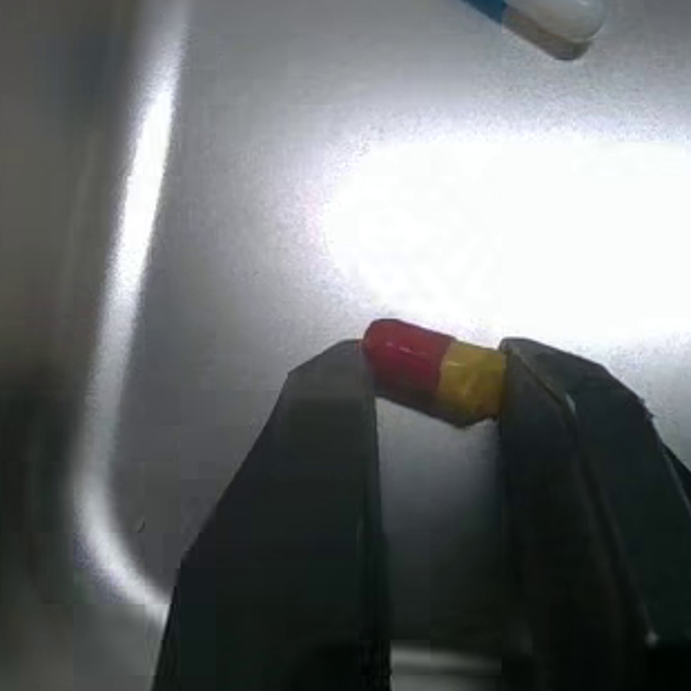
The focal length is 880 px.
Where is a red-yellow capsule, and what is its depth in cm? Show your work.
Position in the image: (420, 362)
Edge pixels: (364, 350), (500, 393)
Span in the image = sqrt((500 - 364)^2 + (393 - 350)^2) = 143 px
Real span ≈ 1.5 cm
Depth = focal length * real span / span in the image = 880 * 1.5 / 143 = 9.2 cm
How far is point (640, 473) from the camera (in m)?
0.069
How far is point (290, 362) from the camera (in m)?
0.103
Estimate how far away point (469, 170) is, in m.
0.108
